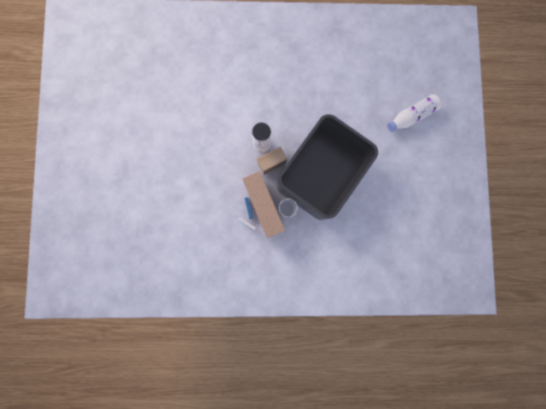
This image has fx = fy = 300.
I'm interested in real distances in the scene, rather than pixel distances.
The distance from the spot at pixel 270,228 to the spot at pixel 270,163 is 19 cm.
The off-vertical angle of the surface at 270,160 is 89°.
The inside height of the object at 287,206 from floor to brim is 7 cm.
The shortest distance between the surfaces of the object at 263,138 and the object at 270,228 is 8 cm.
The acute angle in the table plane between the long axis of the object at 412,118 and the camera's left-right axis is 30°.
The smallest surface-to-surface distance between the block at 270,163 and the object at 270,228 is 1 cm.
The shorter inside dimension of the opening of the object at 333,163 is 18 cm.
